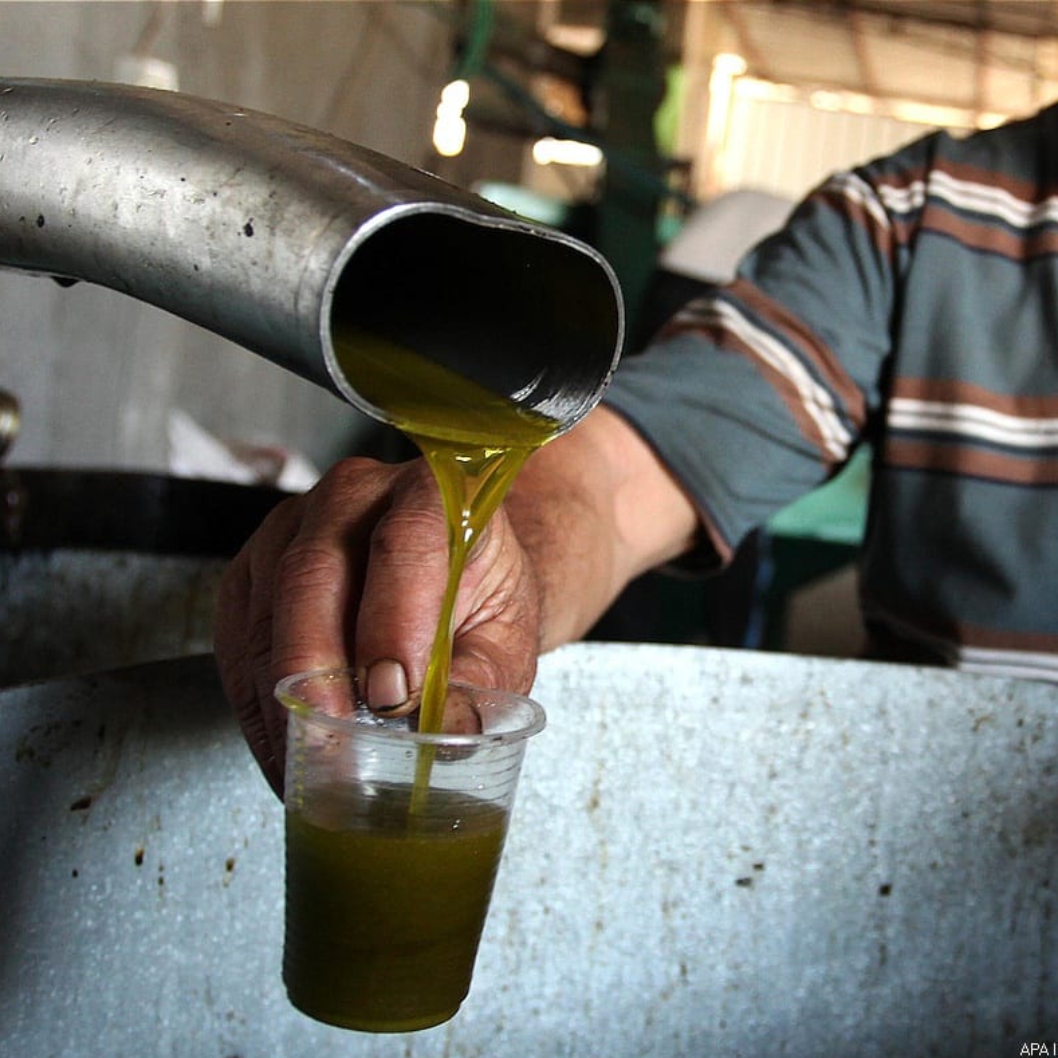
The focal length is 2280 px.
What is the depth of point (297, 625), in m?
0.65
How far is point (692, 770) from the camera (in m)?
0.78
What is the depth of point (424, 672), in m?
0.63
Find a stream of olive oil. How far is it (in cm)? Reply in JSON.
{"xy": [453, 457], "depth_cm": 61.8}
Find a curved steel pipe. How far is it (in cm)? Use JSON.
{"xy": [177, 220], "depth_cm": 50.5}
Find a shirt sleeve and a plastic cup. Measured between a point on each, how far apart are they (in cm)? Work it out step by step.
Shirt sleeve: at (779, 354), depth ≈ 106.6 cm
Plastic cup: at (392, 846), depth ≈ 61.0 cm
Difference across the image ≈ 26.1 cm
Depth difference = 106.6 - 61.0 = 45.6 cm
Total distance = √(difference across the image² + depth difference²) = √(26.1² + 45.6²) = 52.5 cm
